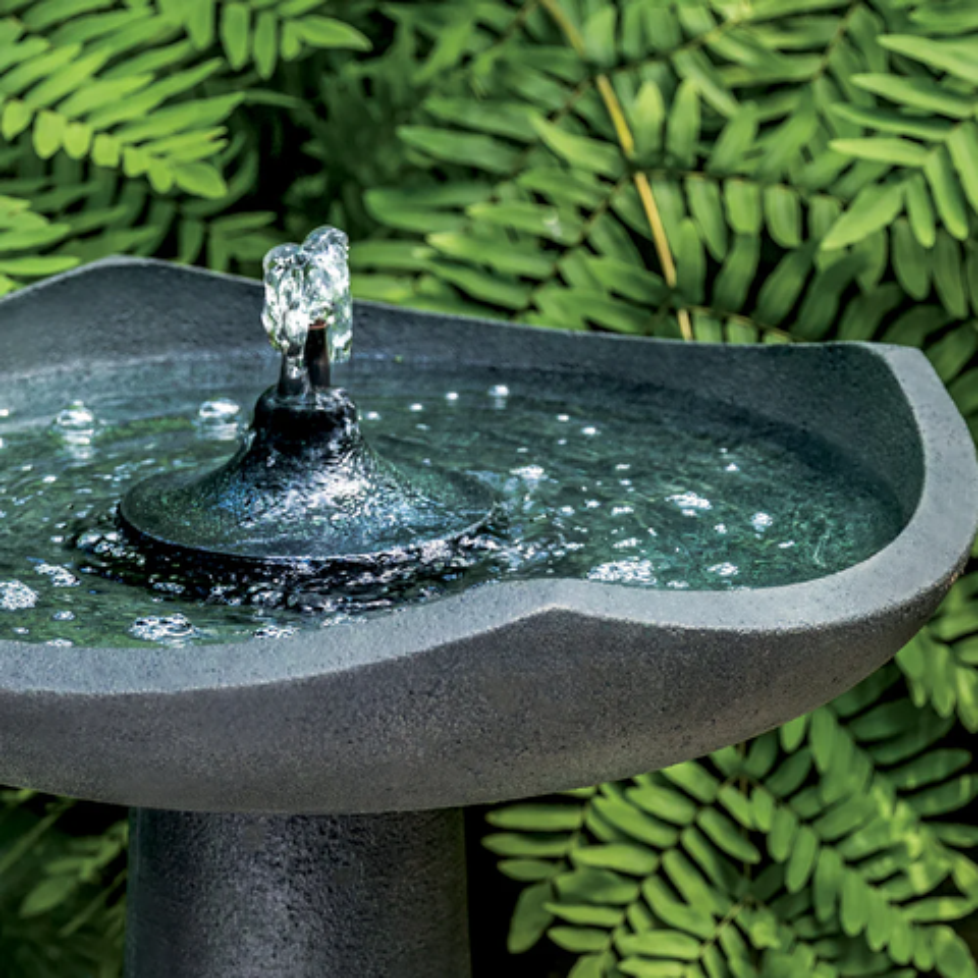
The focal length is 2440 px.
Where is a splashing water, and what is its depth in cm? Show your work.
Location: (308, 296)
Opposite edges: (296, 375), (316, 229)
Span in pixels = sqrt((316 - 296)^2 + (375 - 229)^2) = 147 px
Real span: about 6.6 cm
Distance = focal length * real span / span in pixels = 2440 * 6.6 / 147 = 109.6 cm
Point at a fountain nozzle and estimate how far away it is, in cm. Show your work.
Location: (306, 461)
Opposite edges: (302, 579), (322, 229)
Span in pixels = sqrt((322 - 302)^2 + (579 - 229)^2) = 351 px
Real span: about 15.2 cm
Distance = focal length * real span / span in pixels = 2440 * 15.2 / 351 = 105.7 cm
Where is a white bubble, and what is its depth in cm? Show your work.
Location: (164, 628)
Opposite edges: (131, 628), (196, 630)
Span in pixels = sqrt((196 - 131)^2 + (630 - 628)^2) = 65 px
Real span: about 2.5 cm
Distance = focal length * real span / span in pixels = 2440 * 2.5 / 65 = 93.8 cm
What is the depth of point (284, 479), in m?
1.055
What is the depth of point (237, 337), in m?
1.338
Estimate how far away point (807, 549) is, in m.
1.025
